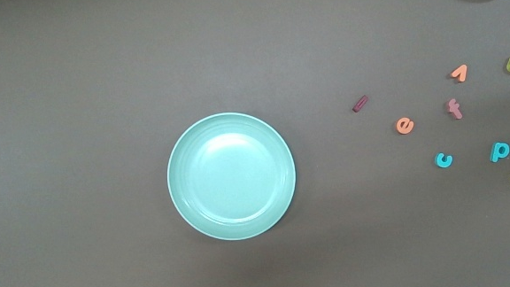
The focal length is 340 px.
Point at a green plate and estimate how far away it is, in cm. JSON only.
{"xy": [232, 172], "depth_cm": 54.5}
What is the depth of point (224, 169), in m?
0.545
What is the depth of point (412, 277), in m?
0.573
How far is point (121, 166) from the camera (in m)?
0.550
